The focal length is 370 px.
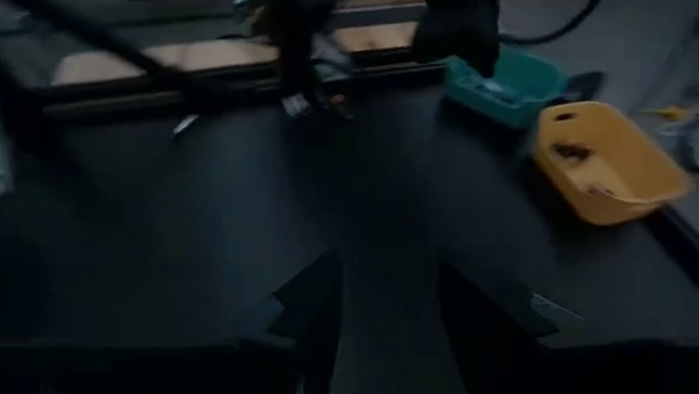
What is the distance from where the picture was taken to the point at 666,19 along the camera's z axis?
261.4 centimetres

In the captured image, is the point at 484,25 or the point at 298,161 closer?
the point at 484,25

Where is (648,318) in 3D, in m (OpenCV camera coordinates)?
(0.290, 0.118, 0.353)

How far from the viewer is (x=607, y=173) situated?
1.516 feet

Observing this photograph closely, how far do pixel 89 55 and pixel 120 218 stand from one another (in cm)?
36.3

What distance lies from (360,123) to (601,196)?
30.1cm

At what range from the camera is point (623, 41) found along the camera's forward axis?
241.0 centimetres

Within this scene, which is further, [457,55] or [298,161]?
[298,161]

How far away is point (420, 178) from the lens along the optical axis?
45.5cm

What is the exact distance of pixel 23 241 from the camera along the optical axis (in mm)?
379

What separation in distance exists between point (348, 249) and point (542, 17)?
2.895 meters

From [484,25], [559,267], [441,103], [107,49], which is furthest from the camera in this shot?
[441,103]

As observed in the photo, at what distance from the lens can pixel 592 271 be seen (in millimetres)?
383

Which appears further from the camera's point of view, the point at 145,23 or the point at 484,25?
the point at 145,23

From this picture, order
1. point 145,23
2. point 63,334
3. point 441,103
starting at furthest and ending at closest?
1. point 145,23
2. point 441,103
3. point 63,334

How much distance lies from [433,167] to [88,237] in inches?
15.59

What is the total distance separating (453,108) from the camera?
0.543m

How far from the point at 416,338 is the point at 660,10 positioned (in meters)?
3.606

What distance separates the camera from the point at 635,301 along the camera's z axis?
0.363 metres

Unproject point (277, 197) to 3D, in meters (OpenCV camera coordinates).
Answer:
(-0.083, 0.001, 0.428)

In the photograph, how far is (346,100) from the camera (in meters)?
0.545

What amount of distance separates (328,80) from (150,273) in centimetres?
35.1

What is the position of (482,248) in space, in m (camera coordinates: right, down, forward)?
(0.142, 0.056, 0.395)
